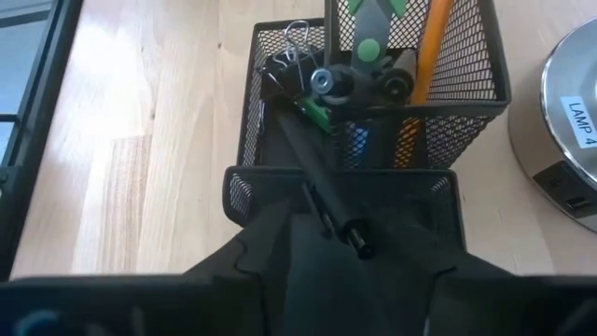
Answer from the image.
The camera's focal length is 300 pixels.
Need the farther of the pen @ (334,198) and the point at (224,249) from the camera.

the pen @ (334,198)

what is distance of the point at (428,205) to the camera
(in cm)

14.0 centimeters

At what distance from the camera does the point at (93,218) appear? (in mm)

205 millimeters

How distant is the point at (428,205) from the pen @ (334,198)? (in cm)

5.8 centimeters

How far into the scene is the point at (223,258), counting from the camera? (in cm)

6.4 centimeters

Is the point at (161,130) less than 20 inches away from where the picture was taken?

yes

